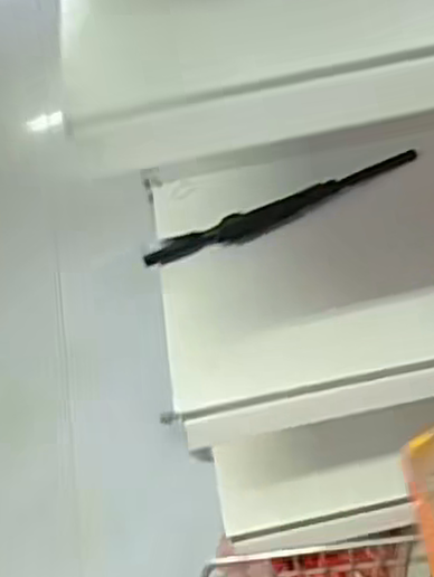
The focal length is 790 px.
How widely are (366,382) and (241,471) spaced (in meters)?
0.322

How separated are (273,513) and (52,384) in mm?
1339

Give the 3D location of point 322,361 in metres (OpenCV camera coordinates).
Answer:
(0.096, 0.066, 0.716)

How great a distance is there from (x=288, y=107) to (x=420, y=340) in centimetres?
35.5

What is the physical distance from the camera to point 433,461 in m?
0.461

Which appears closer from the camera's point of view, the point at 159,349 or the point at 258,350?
the point at 258,350

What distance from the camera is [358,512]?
0.943 m

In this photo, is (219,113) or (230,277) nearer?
(219,113)

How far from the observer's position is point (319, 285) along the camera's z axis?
773 mm

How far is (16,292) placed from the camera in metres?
2.337

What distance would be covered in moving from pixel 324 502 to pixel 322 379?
12.09 inches

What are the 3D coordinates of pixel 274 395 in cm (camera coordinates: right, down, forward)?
(5.2, 9.4, 70.7)

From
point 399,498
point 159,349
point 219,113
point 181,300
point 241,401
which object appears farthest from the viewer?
point 159,349

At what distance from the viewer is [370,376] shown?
70.3cm

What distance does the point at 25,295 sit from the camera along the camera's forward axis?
7.588 ft

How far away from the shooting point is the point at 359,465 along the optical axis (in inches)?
38.45

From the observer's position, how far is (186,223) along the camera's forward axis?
83.9 cm

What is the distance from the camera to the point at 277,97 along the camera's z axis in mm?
421

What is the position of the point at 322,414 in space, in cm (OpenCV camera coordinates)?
(9.5, 11.2, 71.2)

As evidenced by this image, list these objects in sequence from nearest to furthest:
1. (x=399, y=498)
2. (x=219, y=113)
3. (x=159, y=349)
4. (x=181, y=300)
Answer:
(x=219, y=113) < (x=181, y=300) < (x=399, y=498) < (x=159, y=349)

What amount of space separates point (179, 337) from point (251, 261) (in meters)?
0.109

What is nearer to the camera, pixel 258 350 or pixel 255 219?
pixel 258 350

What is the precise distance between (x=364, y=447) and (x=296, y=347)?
297mm
